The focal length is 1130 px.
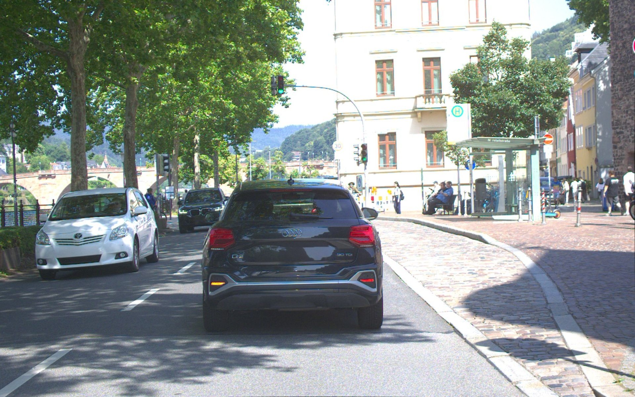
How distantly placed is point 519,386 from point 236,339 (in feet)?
11.3

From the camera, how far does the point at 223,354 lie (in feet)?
32.6

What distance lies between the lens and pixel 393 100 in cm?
6475

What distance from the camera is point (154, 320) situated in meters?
12.5

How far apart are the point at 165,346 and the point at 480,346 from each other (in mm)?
2880

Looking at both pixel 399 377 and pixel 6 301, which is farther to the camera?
pixel 6 301

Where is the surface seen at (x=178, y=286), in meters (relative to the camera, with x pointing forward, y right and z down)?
(16.74, -2.03, 1.35)

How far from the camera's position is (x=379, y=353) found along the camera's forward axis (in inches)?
385

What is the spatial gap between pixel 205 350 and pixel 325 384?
6.55 feet

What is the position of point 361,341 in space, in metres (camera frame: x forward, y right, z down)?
(10.53, 0.43, 1.36)

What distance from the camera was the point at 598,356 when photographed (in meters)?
9.09

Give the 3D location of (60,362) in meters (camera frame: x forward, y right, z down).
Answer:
(9.67, -2.17, 1.43)

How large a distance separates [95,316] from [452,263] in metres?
7.27

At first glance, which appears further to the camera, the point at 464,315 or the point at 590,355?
the point at 464,315

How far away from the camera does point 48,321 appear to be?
43.1 feet

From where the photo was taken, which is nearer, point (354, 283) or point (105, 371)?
point (105, 371)

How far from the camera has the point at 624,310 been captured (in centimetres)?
1172

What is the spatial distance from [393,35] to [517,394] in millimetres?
57824

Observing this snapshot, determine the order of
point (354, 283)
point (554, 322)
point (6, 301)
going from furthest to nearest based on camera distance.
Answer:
point (6, 301) → point (554, 322) → point (354, 283)

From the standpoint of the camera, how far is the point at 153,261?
2159 centimetres

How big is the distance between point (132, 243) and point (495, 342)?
37.4ft

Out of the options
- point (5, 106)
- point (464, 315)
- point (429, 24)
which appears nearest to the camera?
point (464, 315)

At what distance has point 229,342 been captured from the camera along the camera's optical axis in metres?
10.6
